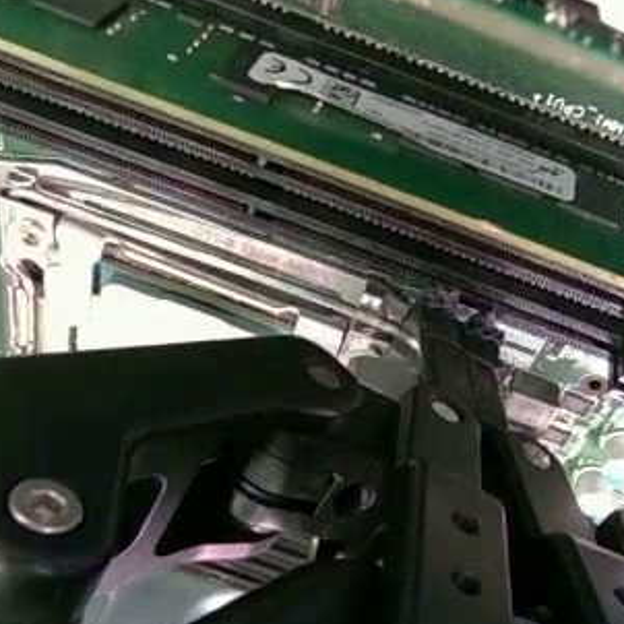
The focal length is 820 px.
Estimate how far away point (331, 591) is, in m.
0.082
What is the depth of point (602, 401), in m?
0.165
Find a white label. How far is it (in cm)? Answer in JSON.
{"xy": [426, 129], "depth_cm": 11.4}
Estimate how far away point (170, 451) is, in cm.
9.2
